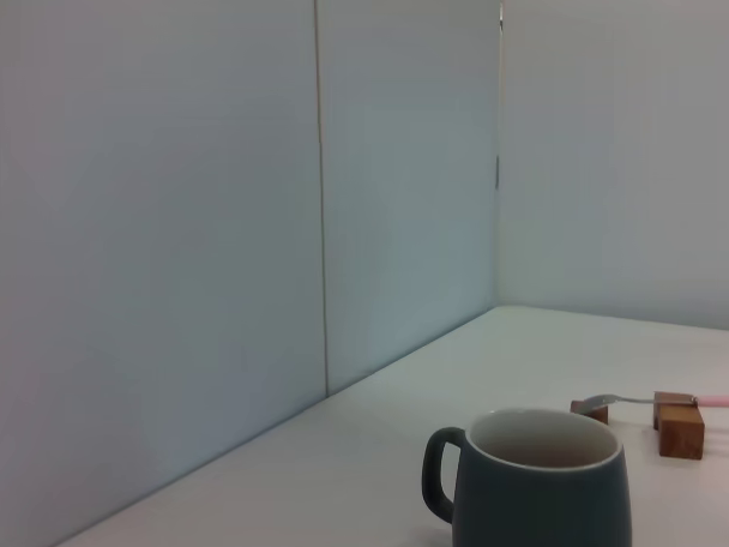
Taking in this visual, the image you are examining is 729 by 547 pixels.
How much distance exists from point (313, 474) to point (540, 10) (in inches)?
26.02

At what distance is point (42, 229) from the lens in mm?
418

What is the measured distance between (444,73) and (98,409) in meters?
0.54

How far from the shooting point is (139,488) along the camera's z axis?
0.49 meters

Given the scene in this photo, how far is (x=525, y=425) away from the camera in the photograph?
0.41 metres

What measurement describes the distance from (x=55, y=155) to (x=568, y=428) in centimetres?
32.7

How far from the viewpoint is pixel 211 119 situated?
0.52 metres

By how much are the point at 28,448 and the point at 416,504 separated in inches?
9.58

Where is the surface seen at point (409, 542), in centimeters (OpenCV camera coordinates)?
(2.7, 16.3, 44.4)

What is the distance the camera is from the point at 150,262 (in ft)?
1.59

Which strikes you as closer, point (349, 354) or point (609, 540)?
point (609, 540)

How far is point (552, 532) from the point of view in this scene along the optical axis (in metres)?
0.34

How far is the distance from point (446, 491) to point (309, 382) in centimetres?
18.7

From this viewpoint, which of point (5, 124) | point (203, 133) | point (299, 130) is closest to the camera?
point (5, 124)

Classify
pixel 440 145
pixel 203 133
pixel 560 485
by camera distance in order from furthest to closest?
pixel 440 145
pixel 203 133
pixel 560 485

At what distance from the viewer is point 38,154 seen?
0.41 meters

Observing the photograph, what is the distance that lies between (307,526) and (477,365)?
34.2 centimetres

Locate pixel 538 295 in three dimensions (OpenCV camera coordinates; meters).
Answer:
(0.235, 0.030, 0.984)

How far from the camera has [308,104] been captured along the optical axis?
2.019 ft

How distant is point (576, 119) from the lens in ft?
3.02

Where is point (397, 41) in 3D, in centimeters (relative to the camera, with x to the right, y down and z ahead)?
(3.3, -23.0, 72.9)

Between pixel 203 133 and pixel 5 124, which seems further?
pixel 203 133

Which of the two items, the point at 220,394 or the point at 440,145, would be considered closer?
the point at 220,394
